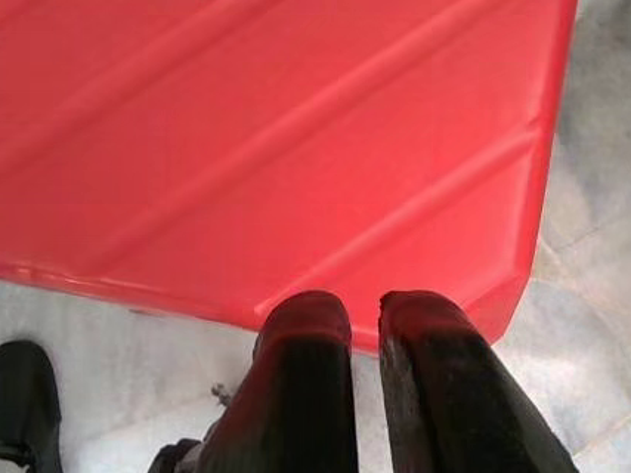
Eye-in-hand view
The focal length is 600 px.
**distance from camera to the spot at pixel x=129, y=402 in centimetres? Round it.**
64 cm

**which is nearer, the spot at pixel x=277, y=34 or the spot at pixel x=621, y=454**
the spot at pixel x=277, y=34

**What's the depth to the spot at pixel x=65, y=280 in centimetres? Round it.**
21 cm

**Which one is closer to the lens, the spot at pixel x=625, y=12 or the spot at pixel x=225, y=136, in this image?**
the spot at pixel x=225, y=136

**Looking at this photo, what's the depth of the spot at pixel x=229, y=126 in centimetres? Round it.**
21 cm

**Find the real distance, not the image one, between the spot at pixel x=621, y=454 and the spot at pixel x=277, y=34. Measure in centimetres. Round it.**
61 cm

